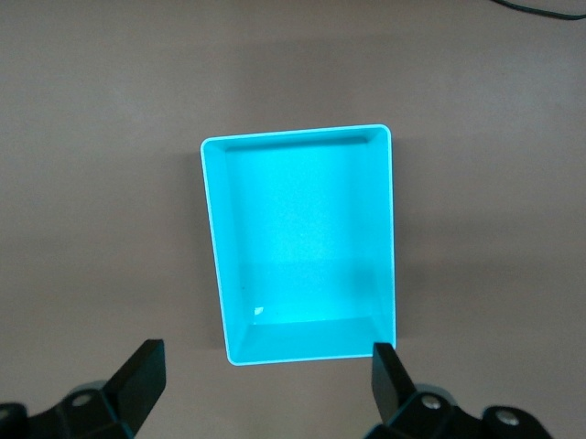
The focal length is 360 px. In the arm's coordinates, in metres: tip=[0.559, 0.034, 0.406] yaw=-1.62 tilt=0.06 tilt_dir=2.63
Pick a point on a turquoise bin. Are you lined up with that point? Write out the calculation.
Turquoise bin: pixel (299, 200)
Spot straight below the gripper: (292, 216)
Gap right in the image ≈ 0.012 m
Gap up in the image ≈ 0.025 m
Image right, in the arm's axes = (cos(yaw), sin(yaw)) = (cos(-1.62), sin(-1.62)) = (-0.049, -0.999)
Image up, in the arm's axes = (-sin(yaw), cos(yaw)) = (0.999, -0.049)
Move = gap right × image right + gap up × image up = 0.012 × (-0.049, -0.999) + 0.025 × (0.999, -0.049) = (0.024, -0.013) m
Goal = tip + move = (0.559, 0.034) + (0.024, -0.013) = (0.583, 0.021) m
Distance to move = √(0.024² + (-0.013)²) = 0.027 m
Lined up (within 0.02 m)? 0.027 ≥ 0.02, so no
